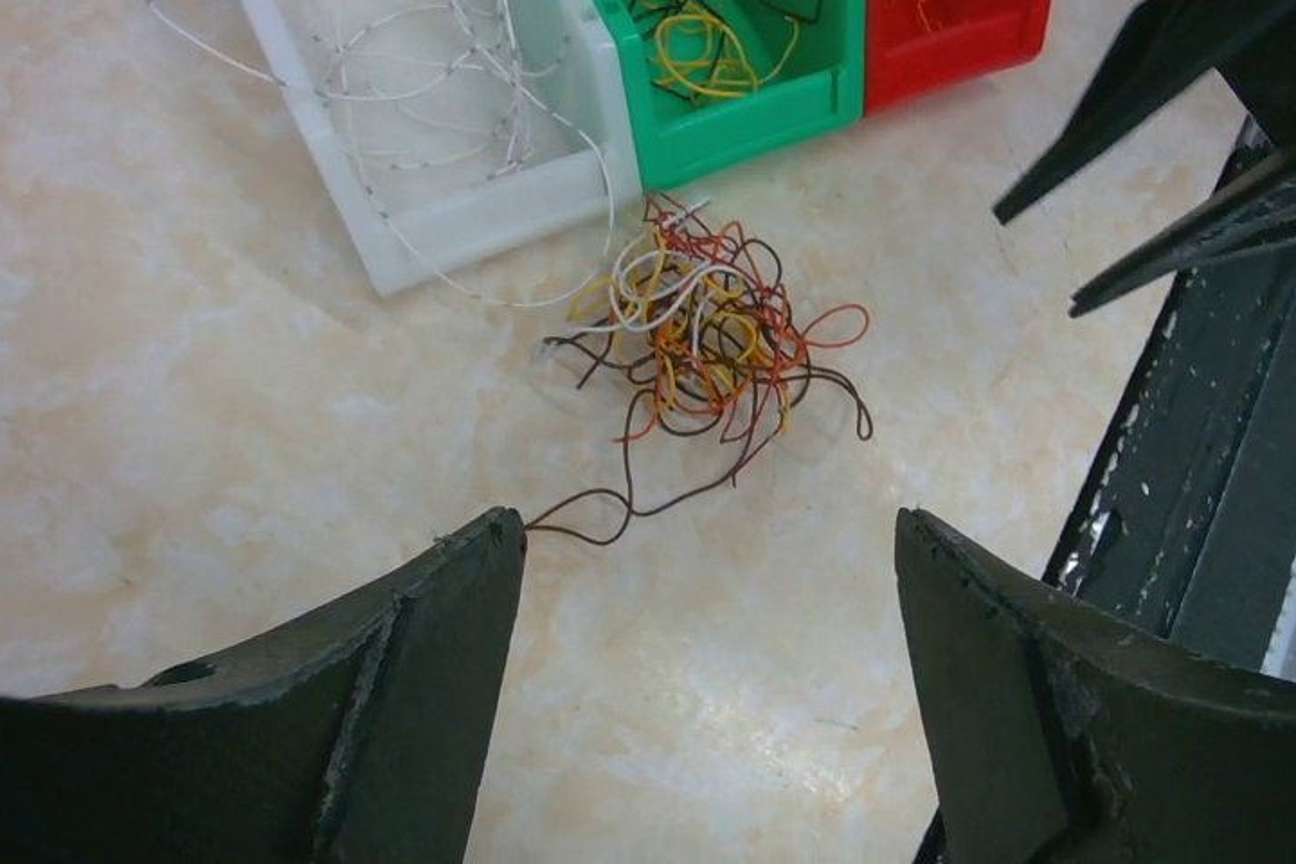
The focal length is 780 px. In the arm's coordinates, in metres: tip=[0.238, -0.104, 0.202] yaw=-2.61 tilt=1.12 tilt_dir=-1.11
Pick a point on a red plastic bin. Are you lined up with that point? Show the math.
Red plastic bin: at (935, 40)
Spot straight below the gripper: (641, 583)
Gap right in the picture: about 0.134 m
Gap up in the picture: about 0.259 m
Picture right, in the arm's axes = (cos(yaw), sin(yaw)) = (cos(-2.61), sin(-2.61)) = (-0.862, -0.507)
Picture up, in the arm's axes = (-sin(yaw), cos(yaw)) = (0.507, -0.862)
Move = gap right * picture right + gap up * picture up = 0.134 * (-0.862, -0.507) + 0.259 * (0.507, -0.862) = (0.016, -0.291) m
New position = tip + move = (0.238, -0.104) + (0.016, -0.291) = (0.254, -0.395) m
Distance to move = sqrt(0.016^2 + (-0.291)^2) = 0.291 m
Lined up (within 0.02 m)? 0.291 >= 0.02, so no
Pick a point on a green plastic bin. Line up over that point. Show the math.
Green plastic bin: at (697, 139)
Spot straight below the gripper: (641, 583)
Gap right in the picture: about 0.017 m
Gap up in the picture: about 0.191 m
Picture right, in the arm's axes = (cos(yaw), sin(yaw)) = (cos(-2.61), sin(-2.61)) = (-0.862, -0.507)
Picture up, in the arm's axes = (-sin(yaw), cos(yaw)) = (0.507, -0.862)
Move = gap right * picture right + gap up * picture up = 0.017 * (-0.862, -0.507) + 0.191 * (0.507, -0.862) = (0.082, -0.173) m
New position = tip + move = (0.238, -0.104) + (0.082, -0.173) = (0.320, -0.277) m
Distance to move = sqrt(0.082^2 + (-0.173)^2) = 0.191 m
Lined up to begin with (within 0.02 m)? 0.191 >= 0.02, so no
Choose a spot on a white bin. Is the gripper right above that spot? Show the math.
White bin: at (463, 215)
Spot straight below the gripper: (641, 583)
Gap right in the picture: about -0.079 m
Gap up in the picture: about 0.143 m
Picture right, in the arm's axes = (cos(yaw), sin(yaw)) = (cos(-2.61), sin(-2.61)) = (-0.862, -0.507)
Picture up, in the arm's axes = (-sin(yaw), cos(yaw)) = (0.507, -0.862)
Move = gap right * picture right + gap up * picture up = -0.079 * (-0.862, -0.507) + 0.143 * (0.507, -0.862) = (0.141, -0.083) m
New position = tip + move = (0.238, -0.104) + (0.141, -0.083) = (0.379, -0.187) m
Distance to move = sqrt(0.141^2 + (-0.083)^2) = 0.164 m
Lined up (within 0.02 m)? 0.164 >= 0.02, so no
